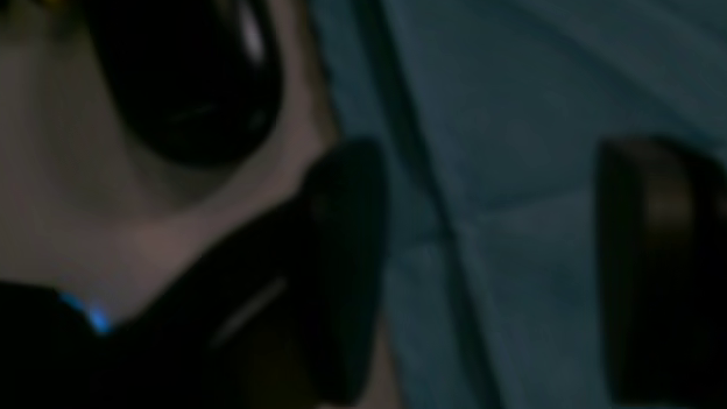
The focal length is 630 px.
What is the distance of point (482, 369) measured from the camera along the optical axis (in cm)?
22.7

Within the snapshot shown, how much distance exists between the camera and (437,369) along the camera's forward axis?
0.234 meters

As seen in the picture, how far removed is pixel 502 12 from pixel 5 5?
19.8 centimetres

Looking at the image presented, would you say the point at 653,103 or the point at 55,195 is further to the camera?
the point at 55,195

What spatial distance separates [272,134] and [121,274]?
0.276ft

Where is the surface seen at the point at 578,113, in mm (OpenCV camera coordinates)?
(77, -33, 218)

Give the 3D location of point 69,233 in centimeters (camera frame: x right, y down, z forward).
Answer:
(-11.4, 1.3, 28.8)

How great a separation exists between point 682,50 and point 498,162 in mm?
76

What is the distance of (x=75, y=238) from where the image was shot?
28.7cm

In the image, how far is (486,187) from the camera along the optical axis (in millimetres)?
229

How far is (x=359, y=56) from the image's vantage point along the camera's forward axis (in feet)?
0.807

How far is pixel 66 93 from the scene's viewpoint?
0.289 meters

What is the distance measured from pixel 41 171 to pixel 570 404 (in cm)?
23.0

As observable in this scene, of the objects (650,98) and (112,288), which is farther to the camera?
(112,288)

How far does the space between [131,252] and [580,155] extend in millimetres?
181

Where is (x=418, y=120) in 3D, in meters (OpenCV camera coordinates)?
(0.021, -0.031, 0.238)

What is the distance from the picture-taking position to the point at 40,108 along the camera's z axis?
11.53 inches

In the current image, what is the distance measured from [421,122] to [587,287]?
8.6 cm

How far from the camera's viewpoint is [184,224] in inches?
10.66

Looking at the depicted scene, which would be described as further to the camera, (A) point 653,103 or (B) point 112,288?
(B) point 112,288

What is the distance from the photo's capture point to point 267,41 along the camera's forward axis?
240 mm
